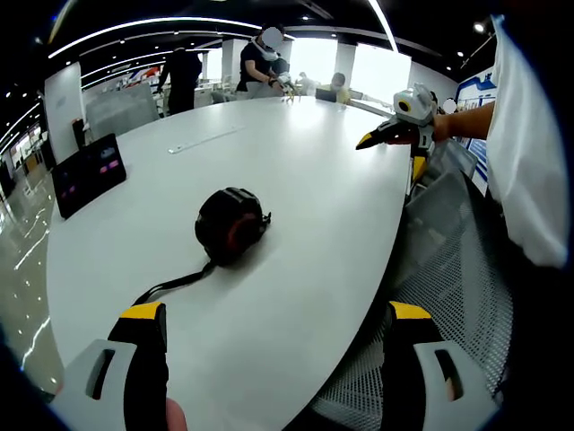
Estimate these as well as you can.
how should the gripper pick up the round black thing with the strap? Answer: Close the jaws around its rounded body rather than pulling on the strap.
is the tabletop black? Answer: No, it's white.
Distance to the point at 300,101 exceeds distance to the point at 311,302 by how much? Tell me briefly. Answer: About 116.4 centimeters further away.
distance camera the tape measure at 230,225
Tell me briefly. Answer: It's about 19.5 centimeters away.
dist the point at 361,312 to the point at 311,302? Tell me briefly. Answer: The distance is about 6.8 centimeters.
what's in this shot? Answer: A wide-angle view between two gripper fingers of a white table with a black tape measure and a dark screen on it, with people in the background and another gripper held at the right.
